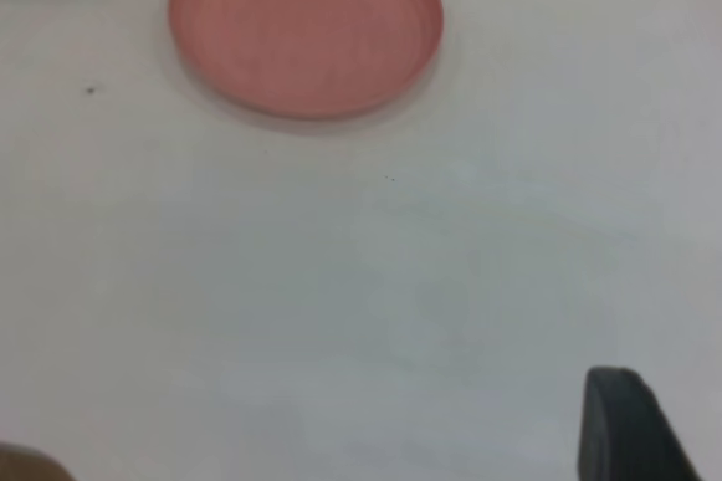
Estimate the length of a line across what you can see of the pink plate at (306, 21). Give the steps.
Actual size ≈ 20.2 cm
Edges: (170, 24), (443, 24)
Size in the image = 443 − 170 = 273 px
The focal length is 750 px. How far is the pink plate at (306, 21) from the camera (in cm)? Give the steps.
Depth = focal length × actual size ÷ size in the image = 750 × 20.2 ÷ 273 = 55.5 cm
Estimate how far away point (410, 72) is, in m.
0.560
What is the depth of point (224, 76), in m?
0.544
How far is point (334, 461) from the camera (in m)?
0.417
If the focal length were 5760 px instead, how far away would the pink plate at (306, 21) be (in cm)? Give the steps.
Depth = focal length × actual size ÷ size in the image = 5760 × 20.2 ÷ 273 = 426.2 cm
